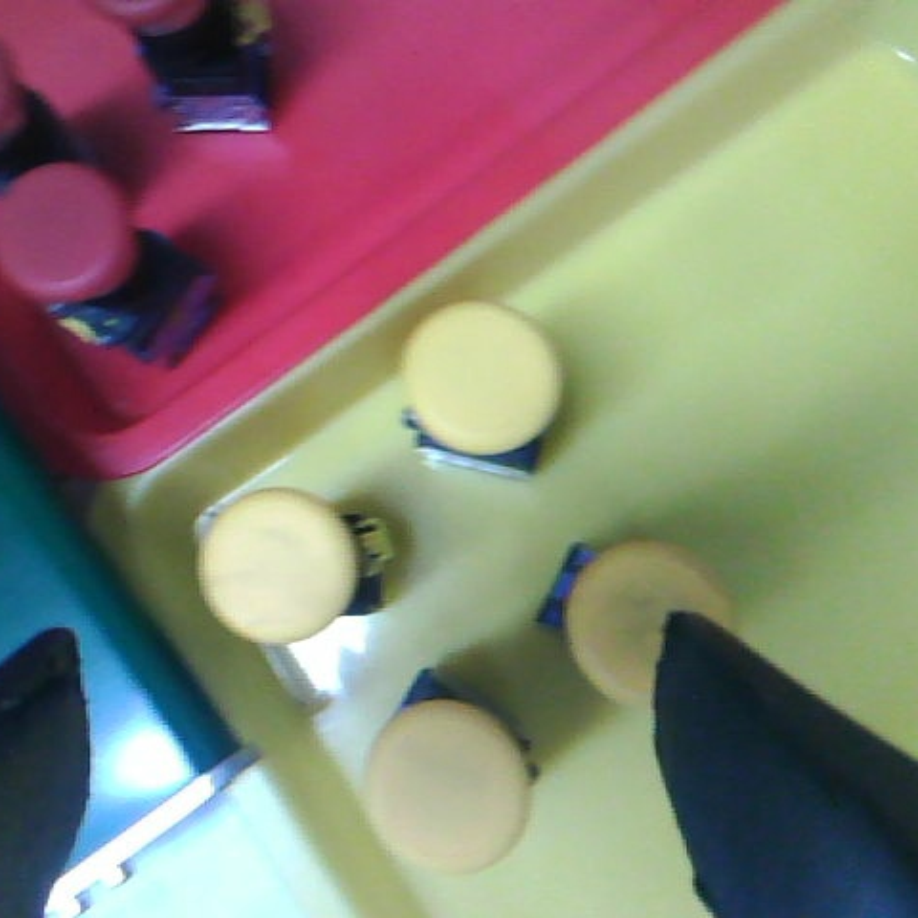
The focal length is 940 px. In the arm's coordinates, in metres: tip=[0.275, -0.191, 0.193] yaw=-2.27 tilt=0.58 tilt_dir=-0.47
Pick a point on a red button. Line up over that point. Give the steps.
Red button: at (62, 234)
Going straight down, the gripper lands at: (472, 658)
Gap right in the picture ~ -0.096 m
Gap up in the picture ~ 0.110 m
Picture right, in the arm's axes = (cos(yaw), sin(yaw)) = (cos(-2.27), sin(-2.27)) = (-0.644, -0.765)
Picture up, in the arm's axes = (-sin(yaw), cos(yaw)) = (0.765, -0.644)
Move = gap right * picture right + gap up * picture up = -0.096 * (-0.644, -0.765) + 0.110 * (0.765, -0.644) = (0.146, 0.003) m
Goal = tip + move = (0.275, -0.191) + (0.146, 0.003) = (0.421, -0.188) m
Distance to move = sqrt(0.146**2 + 0.003**2) = 0.146 m
Lined up before moving (within 0.02 m)? 0.146 >= 0.02, so no
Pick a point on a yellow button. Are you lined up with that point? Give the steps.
Yellow button: at (479, 368)
Going straight down, the gripper lands at: (472, 658)
Gap right in the picture ~ 0.009 m
Gap up in the picture ~ 0.070 m
Picture right, in the arm's axes = (cos(yaw), sin(yaw)) = (cos(-2.27), sin(-2.27)) = (-0.644, -0.765)
Picture up, in the arm's axes = (-sin(yaw), cos(yaw)) = (0.765, -0.644)
Move = gap right * picture right + gap up * picture up = 0.009 * (-0.644, -0.765) + 0.070 * (0.765, -0.644) = (0.048, -0.052) m
Goal = tip + move = (0.275, -0.191) + (0.048, -0.052) = (0.323, -0.243) m
Distance to move = sqrt(0.048**2 + (-0.052)**2) = 0.071 m
Lined up (within 0.02 m)? 0.071 >= 0.02, so no
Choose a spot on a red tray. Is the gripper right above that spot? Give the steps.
Red tray: at (423, 113)
Going straight down, the gripper lands at: (472, 658)
Gap right in the picture ~ -0.009 m
Gap up in the picture ~ 0.178 m
Picture right, in the arm's axes = (cos(yaw), sin(yaw)) = (cos(-2.27), sin(-2.27)) = (-0.644, -0.765)
Picture up, in the arm's axes = (-sin(yaw), cos(yaw)) = (0.765, -0.644)
Move = gap right * picture right + gap up * picture up = -0.009 * (-0.644, -0.765) + 0.178 * (0.765, -0.644) = (0.142, -0.108) m
Goal = tip + move = (0.275, -0.191) + (0.142, -0.108) = (0.417, -0.299) m
Distance to move = sqrt(0.142**2 + (-0.108)**2) = 0.178 m
Lined up (within 0.02 m)? 0.178 >= 0.02, so no
